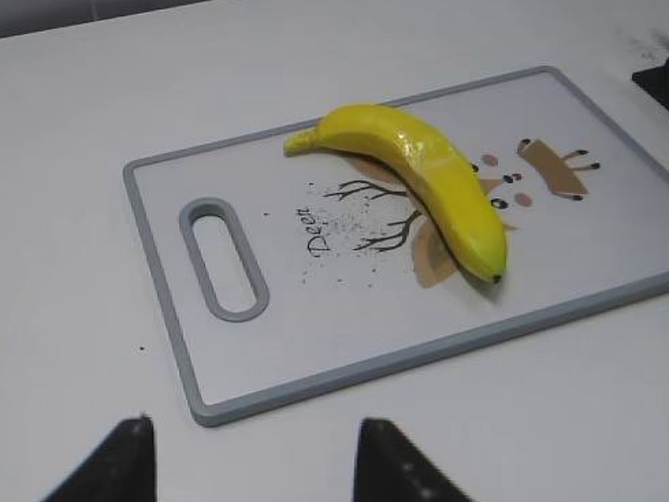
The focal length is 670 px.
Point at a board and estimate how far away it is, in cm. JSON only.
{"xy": [363, 297], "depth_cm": 41.5}
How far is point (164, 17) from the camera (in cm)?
63.4
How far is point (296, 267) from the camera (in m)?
0.433
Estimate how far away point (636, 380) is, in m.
0.380
